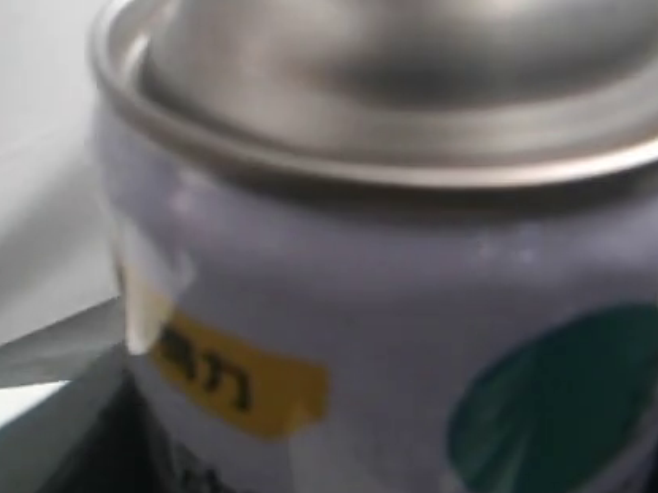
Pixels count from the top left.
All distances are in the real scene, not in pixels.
**Let me check the distance from the spot at x=38, y=482 to the spot at x=80, y=124. Reply in plain English.**
The 3D distance between the spot at x=38, y=482 and the spot at x=80, y=124 comes to 68.1 centimeters.

**I wonder if the spot at x=80, y=124 is further away from the camera than the spot at x=38, y=482. (yes/no)**
yes

**what is distance of the spot at x=29, y=176 to the camera
Reply in plain English.**
The distance between the lens and the spot at x=29, y=176 is 72.9 centimeters.

**The spot at x=16, y=241 is how far from the camera? Reply in plain English.**
Looking through the camera, the spot at x=16, y=241 is about 76.0 centimeters away.

**how far away is the spot at x=103, y=433 from the camera in this shot
Reply in plain English.**
In camera coordinates, the spot at x=103, y=433 has a depth of 8.4 centimeters.

**What depth would a depth sensor at the camera report for the spot at x=81, y=148? Reply in plain English.**
The spot at x=81, y=148 sits 72.6 centimeters from the camera.

**What's the camera's distance to the spot at x=99, y=397? Reply in plain English.**
The scene depth at the spot at x=99, y=397 is 9.0 centimeters.

